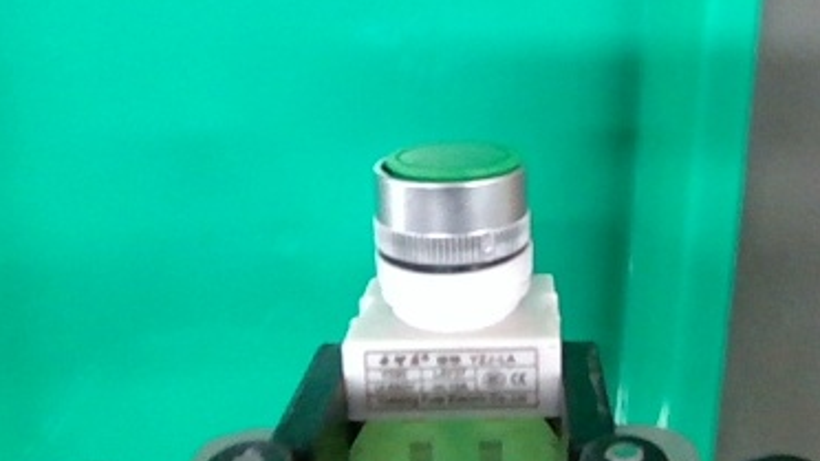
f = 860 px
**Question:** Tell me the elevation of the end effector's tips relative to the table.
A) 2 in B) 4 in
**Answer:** B

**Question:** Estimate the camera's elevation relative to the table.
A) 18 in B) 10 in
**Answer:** B

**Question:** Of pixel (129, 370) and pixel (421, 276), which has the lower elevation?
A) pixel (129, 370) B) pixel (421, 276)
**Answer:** A

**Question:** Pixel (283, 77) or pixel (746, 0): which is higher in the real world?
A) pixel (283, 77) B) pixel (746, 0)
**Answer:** B

